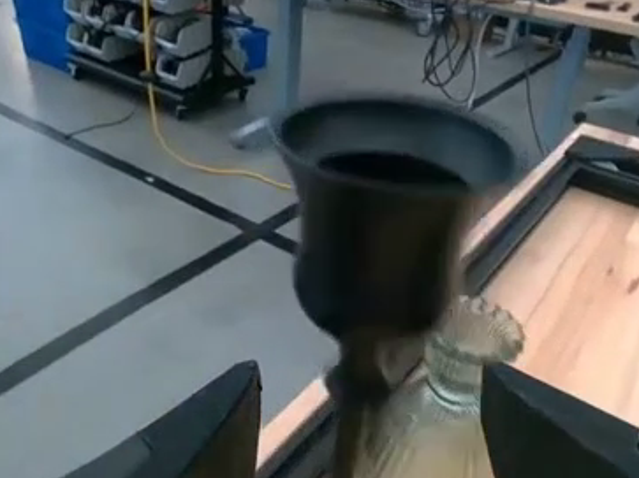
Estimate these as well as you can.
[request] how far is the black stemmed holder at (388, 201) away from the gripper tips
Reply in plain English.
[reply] Distance from the claw tips to the black stemmed holder at (388, 201) is estimated at 0.051 m.
